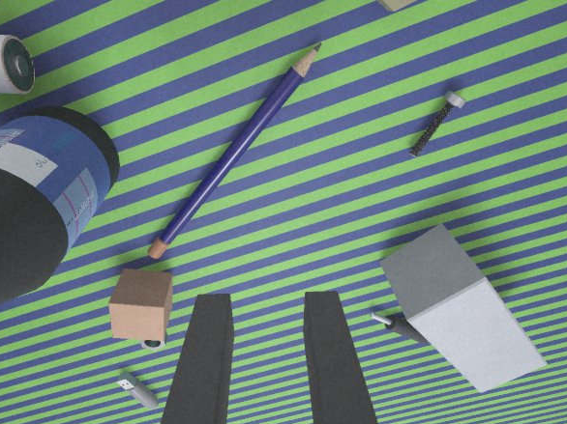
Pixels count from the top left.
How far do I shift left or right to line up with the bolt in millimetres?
Best guess: 81 millimeters right.
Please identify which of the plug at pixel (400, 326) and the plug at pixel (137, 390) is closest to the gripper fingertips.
The plug at pixel (400, 326) is the nearer one.
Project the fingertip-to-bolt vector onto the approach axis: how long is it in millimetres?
93 millimeters ahead.
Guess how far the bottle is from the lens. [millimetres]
110 millimeters from the camera.
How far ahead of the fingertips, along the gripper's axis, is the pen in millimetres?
Still 88 millimeters.
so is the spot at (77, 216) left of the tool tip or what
Yes.
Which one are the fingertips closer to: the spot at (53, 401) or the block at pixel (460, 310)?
That's the block at pixel (460, 310).
